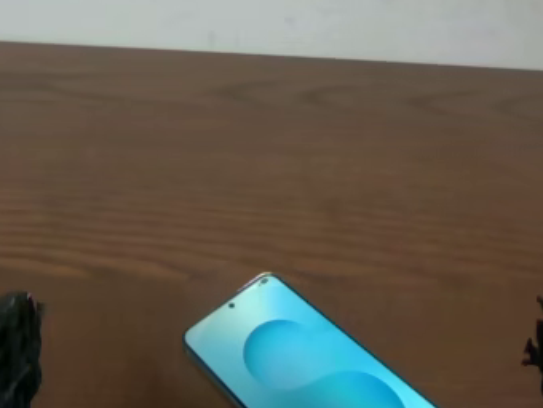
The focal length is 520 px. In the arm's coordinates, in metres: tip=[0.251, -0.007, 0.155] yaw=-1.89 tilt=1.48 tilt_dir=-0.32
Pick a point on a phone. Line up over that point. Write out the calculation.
Phone: at (293, 370)
Spot straight below the gripper: below the picture
Error right in the picture ≈ 0.015 m
Error up in the picture ≈ 0.100 m
Picture right, in the arm's axes = (cos(yaw), sin(yaw)) = (cos(-1.89), sin(-1.89)) = (-0.314, -0.949)
Picture up, in the arm's axes = (-sin(yaw), cos(yaw)) = (0.949, -0.314)
Move = error right × picture right + error up × picture up = 0.015 × (-0.314, -0.949) + 0.100 × (0.949, -0.314) = (0.090, -0.046) m
New position = tip + move = (0.251, -0.007) + (0.090, -0.046) = (0.341, -0.053) m
Length of the move = √(0.090² + (-0.046)²) = 0.101 m
Already lined up (within 0.02 m)? 0.101 ≥ 0.02, so no
